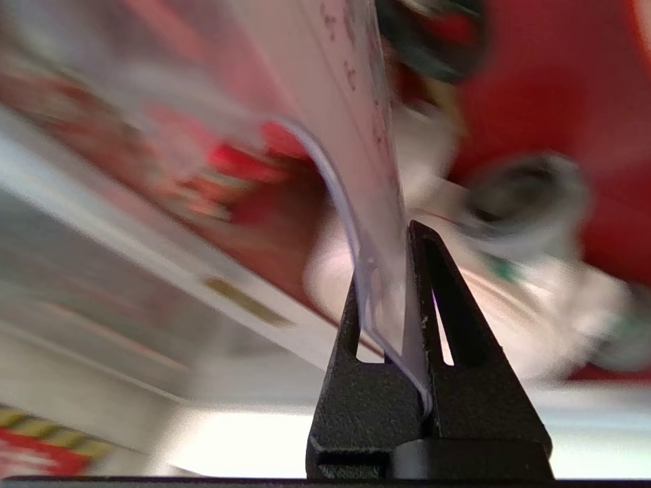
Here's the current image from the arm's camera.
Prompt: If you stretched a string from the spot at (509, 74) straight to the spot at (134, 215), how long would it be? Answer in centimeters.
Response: ~30.8 centimeters.

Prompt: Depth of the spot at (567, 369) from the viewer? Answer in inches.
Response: ~17.8 inches.

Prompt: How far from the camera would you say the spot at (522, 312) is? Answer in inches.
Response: ~14.9 inches.

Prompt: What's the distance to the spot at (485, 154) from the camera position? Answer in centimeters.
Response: ~37.9 centimeters.

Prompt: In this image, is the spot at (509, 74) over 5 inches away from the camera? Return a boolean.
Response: True

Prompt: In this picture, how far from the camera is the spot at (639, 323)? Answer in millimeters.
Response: ~415 millimeters.

